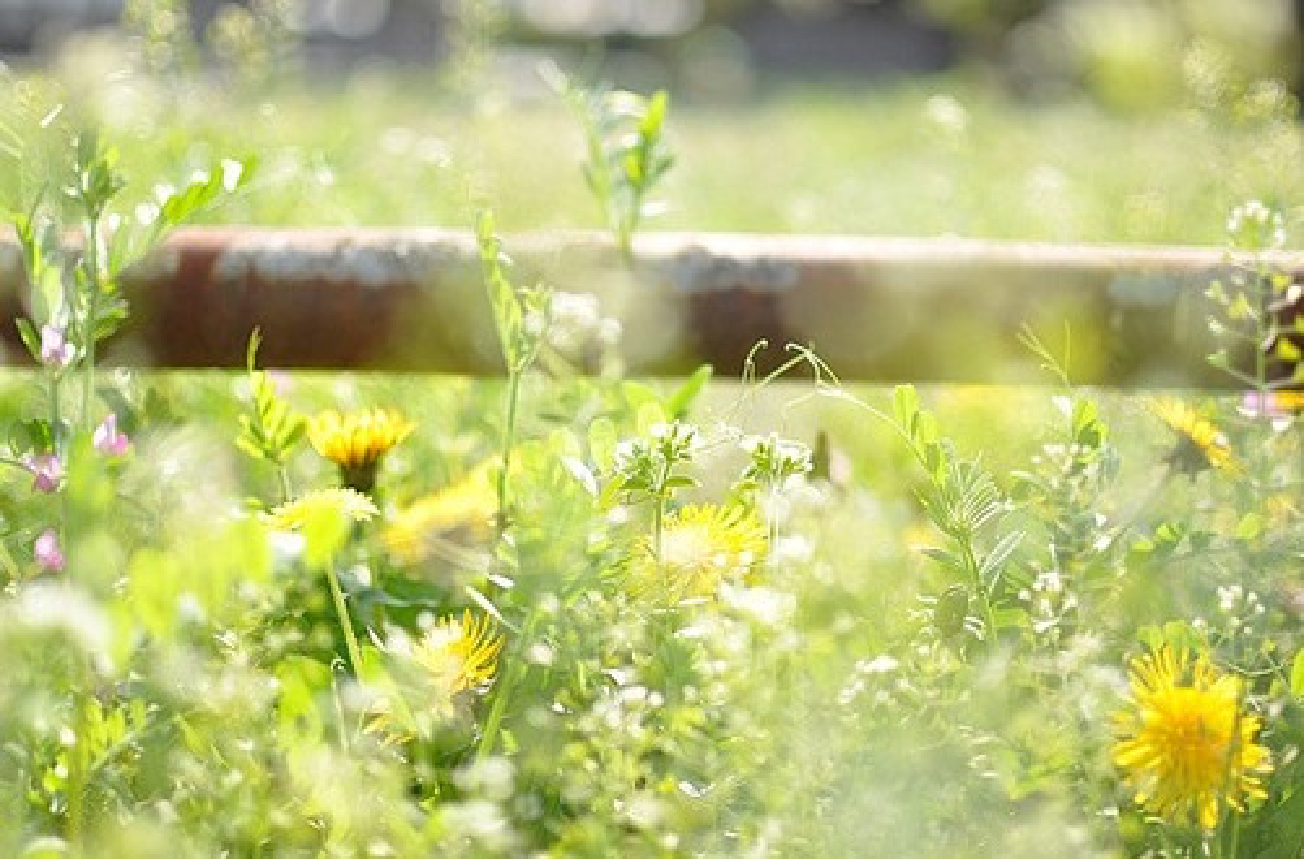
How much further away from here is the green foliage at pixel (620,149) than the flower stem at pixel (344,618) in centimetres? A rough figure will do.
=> ~27 cm
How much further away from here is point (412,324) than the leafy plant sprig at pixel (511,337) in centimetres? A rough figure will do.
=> ~22 cm
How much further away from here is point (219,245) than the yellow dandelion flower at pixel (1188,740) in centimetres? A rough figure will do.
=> ~32 cm
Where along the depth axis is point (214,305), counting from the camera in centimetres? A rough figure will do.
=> ~110 cm
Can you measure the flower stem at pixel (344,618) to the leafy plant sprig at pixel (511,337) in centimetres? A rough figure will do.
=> ~10 cm
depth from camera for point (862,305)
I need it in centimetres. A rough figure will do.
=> ~109 cm
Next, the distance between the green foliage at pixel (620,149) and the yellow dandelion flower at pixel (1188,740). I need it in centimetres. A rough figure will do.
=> ~37 cm
